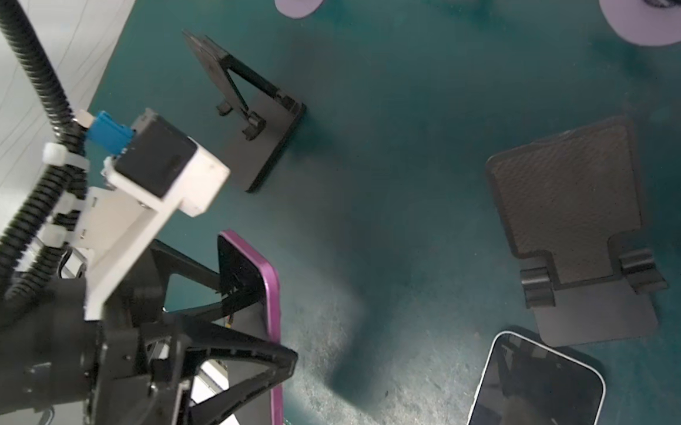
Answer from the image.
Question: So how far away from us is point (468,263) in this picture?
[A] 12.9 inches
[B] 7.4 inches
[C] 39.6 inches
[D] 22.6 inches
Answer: A

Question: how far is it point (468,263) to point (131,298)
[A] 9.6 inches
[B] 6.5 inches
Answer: A

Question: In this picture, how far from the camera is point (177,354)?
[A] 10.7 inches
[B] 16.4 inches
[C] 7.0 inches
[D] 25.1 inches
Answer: C

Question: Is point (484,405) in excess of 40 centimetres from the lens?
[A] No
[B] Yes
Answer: A

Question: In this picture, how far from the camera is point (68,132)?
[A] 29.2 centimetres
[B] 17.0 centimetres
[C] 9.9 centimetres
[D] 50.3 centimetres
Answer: B

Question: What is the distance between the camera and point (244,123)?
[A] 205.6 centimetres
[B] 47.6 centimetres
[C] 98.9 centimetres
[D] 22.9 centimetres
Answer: B

